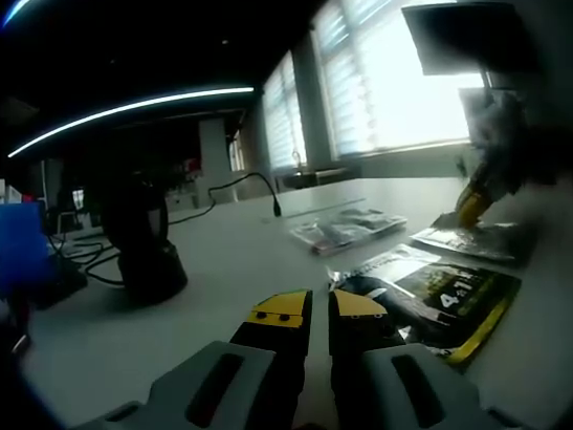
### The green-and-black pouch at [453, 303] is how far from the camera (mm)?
It's 118 mm away.

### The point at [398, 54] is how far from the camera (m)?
1.186 m.

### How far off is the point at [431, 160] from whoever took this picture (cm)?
About 125.3 cm from the camera.

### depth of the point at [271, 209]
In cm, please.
Roughly 71.7 cm from the viewpoint.

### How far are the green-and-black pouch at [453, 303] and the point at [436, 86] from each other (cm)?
154.2 cm

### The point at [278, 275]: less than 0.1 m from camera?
no

